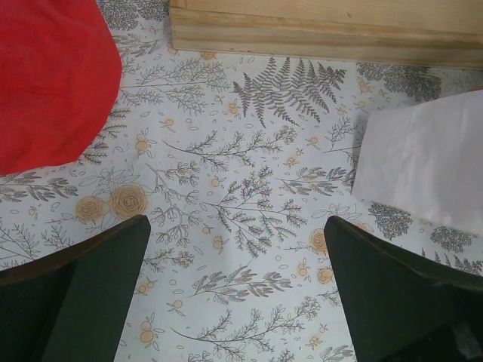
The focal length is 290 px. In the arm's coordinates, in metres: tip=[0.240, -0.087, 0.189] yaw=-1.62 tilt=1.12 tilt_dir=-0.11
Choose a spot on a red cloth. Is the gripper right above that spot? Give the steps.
Red cloth: pixel (61, 62)
Going straight down, the gripper lands at: (215, 240)
Offset right in the picture ≈ -0.171 m
Offset up in the picture ≈ 0.184 m
Picture right, in the arm's axes = (cos(yaw), sin(yaw)) = (cos(-1.62), sin(-1.62)) = (-0.049, -0.999)
Picture up, in the arm's axes = (-sin(yaw), cos(yaw)) = (0.999, -0.049)
Move = offset right × picture right + offset up × picture up = -0.171 × (-0.049, -0.999) + 0.184 × (0.999, -0.049) = (0.192, 0.162) m
Goal = tip + move = (0.240, -0.087) + (0.192, 0.162) = (0.432, 0.075) m
Length of the move = √(0.192² + 0.162²) = 0.251 m
Lined up (within 0.02 m)? 0.251 ≥ 0.02, so no
